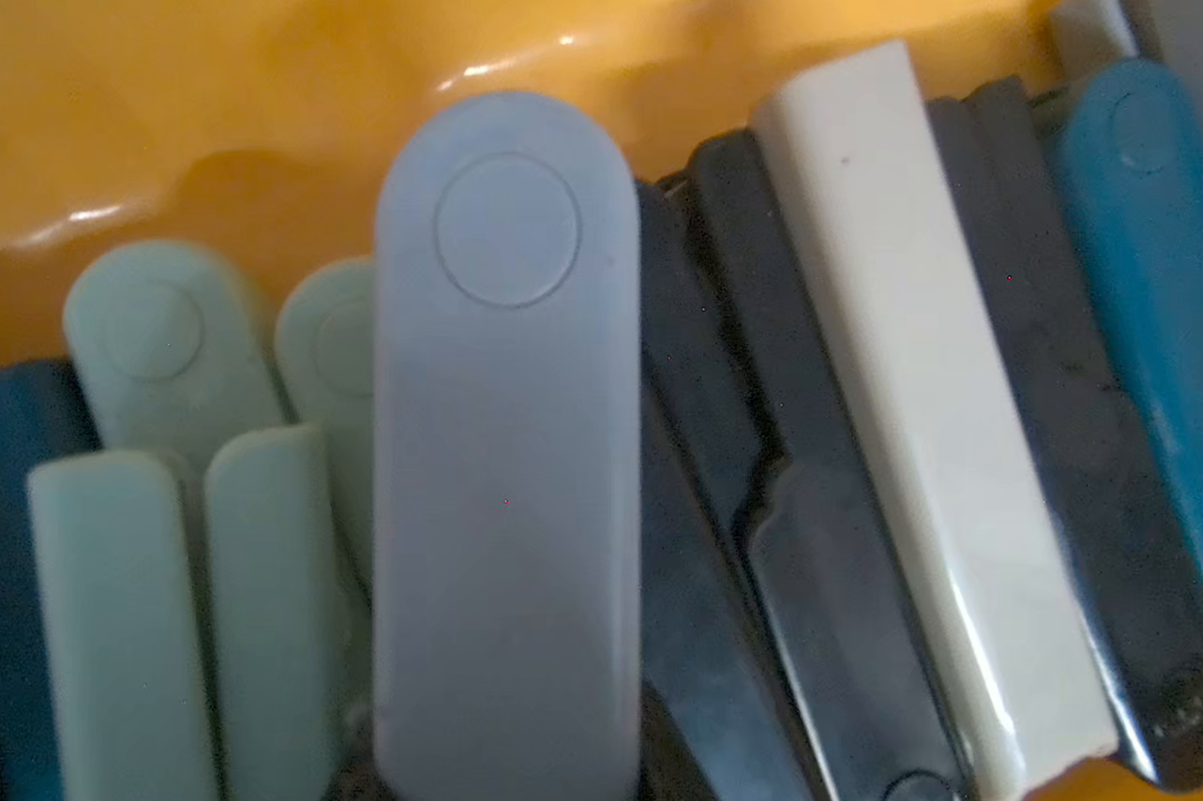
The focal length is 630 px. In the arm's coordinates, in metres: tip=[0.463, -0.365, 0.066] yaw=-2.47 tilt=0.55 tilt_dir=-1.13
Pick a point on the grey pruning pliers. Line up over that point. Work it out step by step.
Grey pruning pliers: at (503, 437)
Spot straight below the gripper: (513, 710)
Error right in the image ≈ -0.005 m
Error up in the image ≈ 0.040 m
Image right, in the arm's axes = (cos(yaw), sin(yaw)) = (cos(-2.47), sin(-2.47)) = (-0.783, -0.622)
Image up, in the arm's axes = (-sin(yaw), cos(yaw)) = (0.622, -0.783)
Move = error right · image right + error up · image up = -0.005 · (-0.783, -0.622) + 0.040 · (0.622, -0.783) = (0.029, -0.028) m
Goal = tip + move = (0.463, -0.365) + (0.029, -0.028) = (0.492, -0.393) m
Length of the move = √(0.029² + (-0.028)²) = 0.040 m
Lined up already (within 0.02 m)? 0.040 ≥ 0.02, so no
